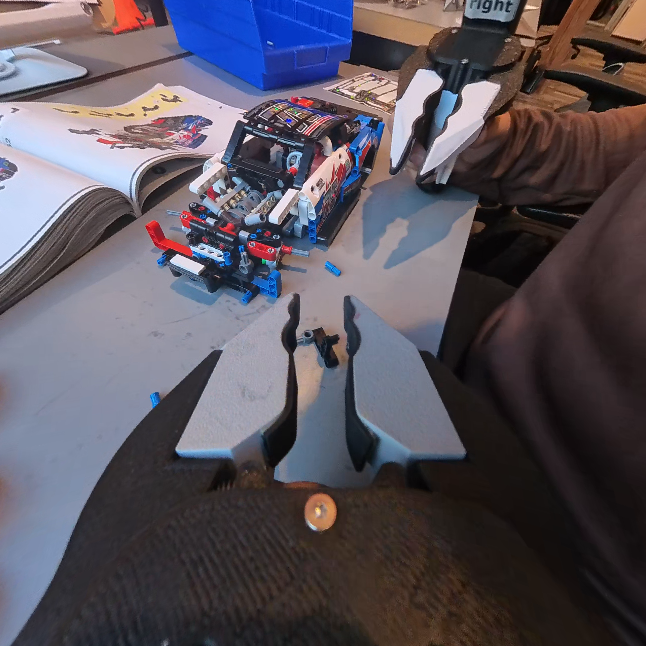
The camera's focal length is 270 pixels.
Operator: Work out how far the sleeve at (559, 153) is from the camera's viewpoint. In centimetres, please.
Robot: 29 cm
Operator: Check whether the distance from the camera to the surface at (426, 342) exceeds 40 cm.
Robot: no
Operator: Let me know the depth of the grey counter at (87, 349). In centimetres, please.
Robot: 18 cm
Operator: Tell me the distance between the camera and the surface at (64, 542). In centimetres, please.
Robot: 13 cm
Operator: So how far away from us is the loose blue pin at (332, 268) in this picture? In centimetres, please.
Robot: 24 cm
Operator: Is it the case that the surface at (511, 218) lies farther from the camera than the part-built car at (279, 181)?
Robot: yes
